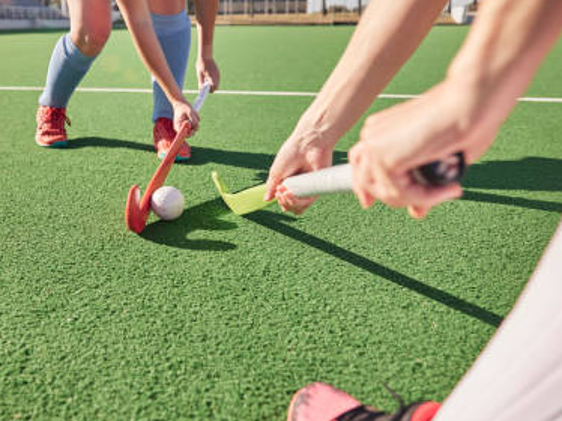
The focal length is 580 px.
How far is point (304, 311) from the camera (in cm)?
87.2
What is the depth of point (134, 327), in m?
0.842
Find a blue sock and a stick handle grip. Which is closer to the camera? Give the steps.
Blue sock: at (173, 54), depth ≈ 161.7 cm
Stick handle grip: at (346, 181), depth ≈ 62.5 cm
Compare the depths: 62.5 < 161.7
Closer to the camera: stick handle grip
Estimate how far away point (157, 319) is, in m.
0.857
